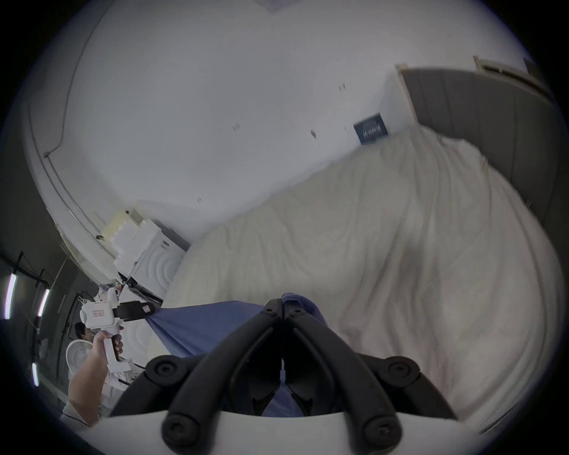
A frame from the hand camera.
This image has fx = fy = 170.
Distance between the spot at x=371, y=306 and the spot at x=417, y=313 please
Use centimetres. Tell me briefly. Measured point to point, the spot at x=371, y=306 and the spot at x=417, y=313 are 10.6 centimeters apart.
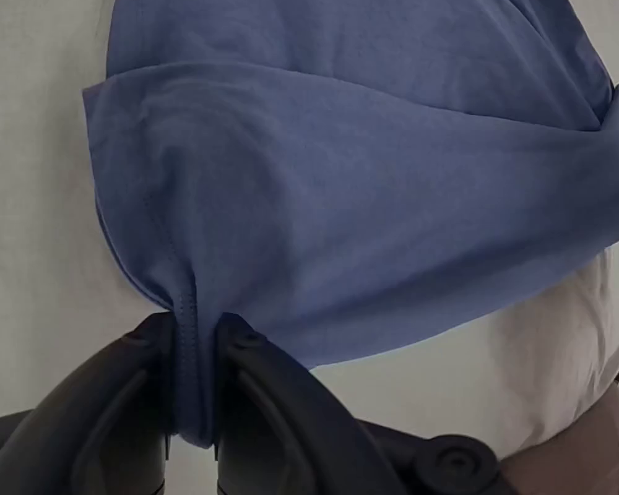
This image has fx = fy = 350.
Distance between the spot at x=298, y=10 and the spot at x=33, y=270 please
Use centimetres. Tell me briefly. Measured point to point, the spot at x=298, y=10 and the spot at x=33, y=270 are 22.3 centimeters apart.
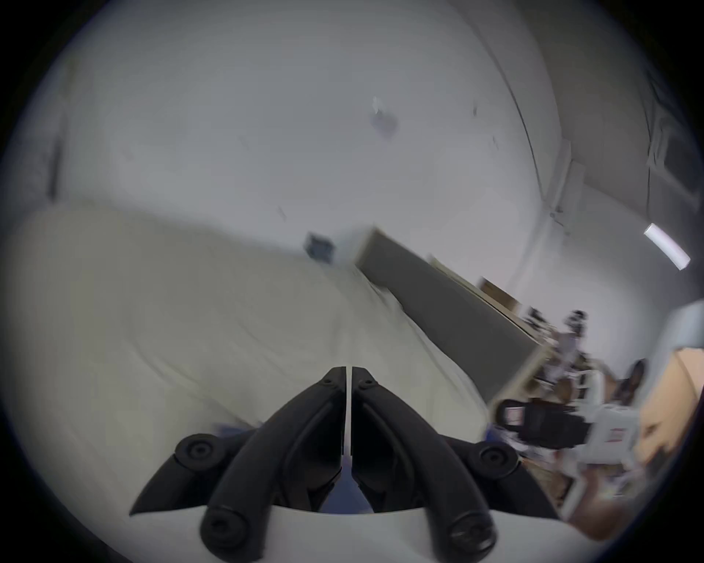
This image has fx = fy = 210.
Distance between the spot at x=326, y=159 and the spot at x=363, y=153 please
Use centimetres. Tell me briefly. Measured point to point, the spot at x=326, y=159 and the spot at x=363, y=153 are 24.7 centimeters apart.
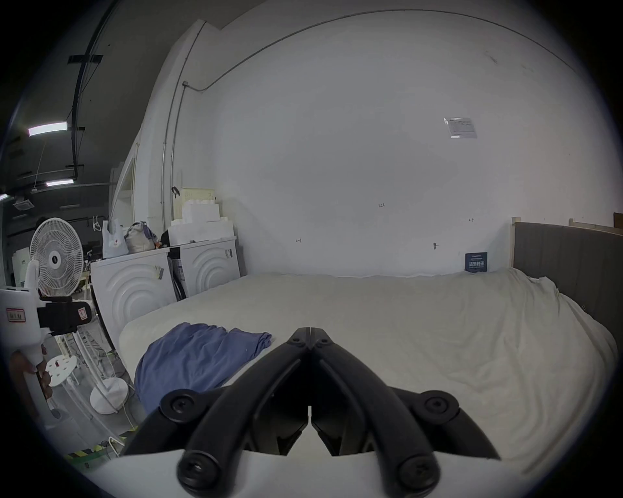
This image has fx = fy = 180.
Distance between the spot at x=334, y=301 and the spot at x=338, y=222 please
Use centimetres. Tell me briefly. Measured point to point, the spot at x=334, y=301 and the spot at x=338, y=222 are 62.7 centimeters apart.
